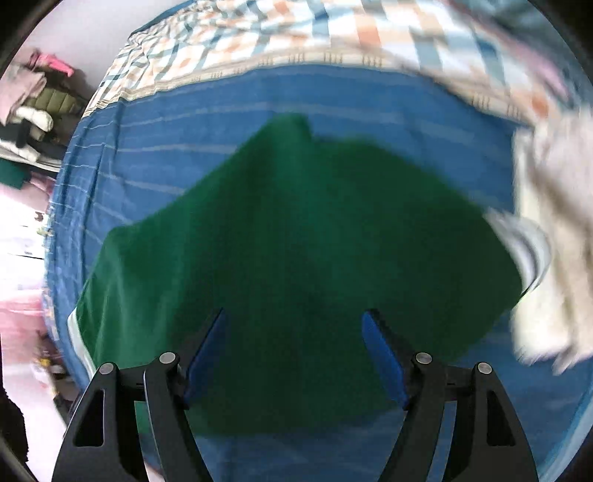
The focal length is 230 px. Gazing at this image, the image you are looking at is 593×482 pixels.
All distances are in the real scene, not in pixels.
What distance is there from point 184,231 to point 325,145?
144mm

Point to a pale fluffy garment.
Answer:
(548, 230)

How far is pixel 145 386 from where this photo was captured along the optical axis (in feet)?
0.182

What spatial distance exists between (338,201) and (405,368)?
134mm

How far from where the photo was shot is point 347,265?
16.6 cm

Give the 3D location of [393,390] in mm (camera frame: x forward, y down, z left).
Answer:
(71, 50, -34)

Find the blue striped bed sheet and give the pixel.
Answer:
(370, 122)

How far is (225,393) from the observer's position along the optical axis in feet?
0.458

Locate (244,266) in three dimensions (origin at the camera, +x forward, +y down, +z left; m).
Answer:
(0.165, 0.009, 0.040)

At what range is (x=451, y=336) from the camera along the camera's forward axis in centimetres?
15.0

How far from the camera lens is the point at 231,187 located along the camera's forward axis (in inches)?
7.05

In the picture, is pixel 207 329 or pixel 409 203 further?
pixel 409 203

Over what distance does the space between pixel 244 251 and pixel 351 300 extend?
0.274 ft

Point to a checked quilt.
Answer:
(333,33)

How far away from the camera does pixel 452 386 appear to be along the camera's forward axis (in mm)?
62

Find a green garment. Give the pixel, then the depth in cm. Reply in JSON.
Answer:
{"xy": [296, 244], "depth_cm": 17.0}

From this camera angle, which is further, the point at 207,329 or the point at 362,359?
the point at 362,359

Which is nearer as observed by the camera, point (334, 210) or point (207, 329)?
point (207, 329)

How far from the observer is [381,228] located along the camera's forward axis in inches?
6.79

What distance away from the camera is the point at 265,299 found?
0.523 feet

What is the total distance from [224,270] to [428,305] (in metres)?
0.155
